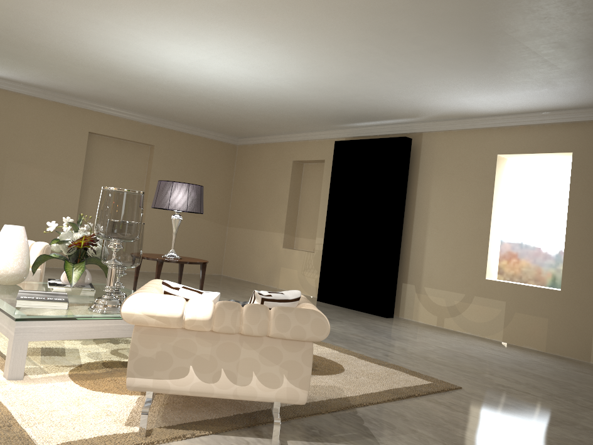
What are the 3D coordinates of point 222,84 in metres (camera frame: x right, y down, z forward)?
(-0.80, -1.50, 5.97)

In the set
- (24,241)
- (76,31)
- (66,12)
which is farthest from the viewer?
(76,31)

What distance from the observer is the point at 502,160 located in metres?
6.02

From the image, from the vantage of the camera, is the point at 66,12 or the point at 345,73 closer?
the point at 66,12

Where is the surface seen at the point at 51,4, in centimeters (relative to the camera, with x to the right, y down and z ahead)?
(-187, -166, 415)

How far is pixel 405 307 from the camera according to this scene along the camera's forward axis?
21.8 ft

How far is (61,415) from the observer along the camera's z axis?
7.58 ft

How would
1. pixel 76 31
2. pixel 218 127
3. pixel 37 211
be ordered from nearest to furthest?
pixel 76 31 < pixel 37 211 < pixel 218 127

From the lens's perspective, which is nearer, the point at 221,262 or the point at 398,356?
the point at 398,356

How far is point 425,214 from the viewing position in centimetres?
655

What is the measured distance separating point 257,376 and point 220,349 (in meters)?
0.19

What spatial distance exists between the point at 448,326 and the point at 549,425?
3.20m

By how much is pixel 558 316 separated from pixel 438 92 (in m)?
2.42

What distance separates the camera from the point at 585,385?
4144 millimetres

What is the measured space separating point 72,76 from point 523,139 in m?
5.10

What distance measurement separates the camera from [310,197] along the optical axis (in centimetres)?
839

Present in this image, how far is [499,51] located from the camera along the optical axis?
4.07 metres

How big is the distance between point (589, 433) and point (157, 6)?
12.5 feet

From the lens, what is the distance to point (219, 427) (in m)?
2.39

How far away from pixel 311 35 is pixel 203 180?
527 cm

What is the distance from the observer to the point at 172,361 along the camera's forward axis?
7.46 ft

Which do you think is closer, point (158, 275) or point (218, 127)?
point (158, 275)

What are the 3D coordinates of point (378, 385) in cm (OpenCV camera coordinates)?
(49, 97, 337)
